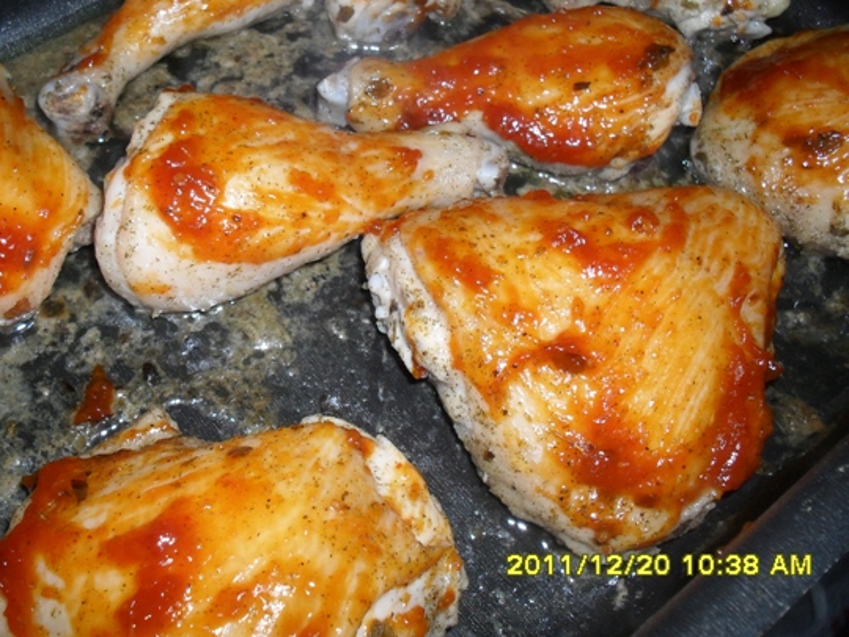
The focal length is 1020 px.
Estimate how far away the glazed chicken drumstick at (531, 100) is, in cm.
36.9
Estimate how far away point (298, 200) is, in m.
0.305
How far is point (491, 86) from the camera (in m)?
0.344
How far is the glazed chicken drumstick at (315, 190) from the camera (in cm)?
33.0
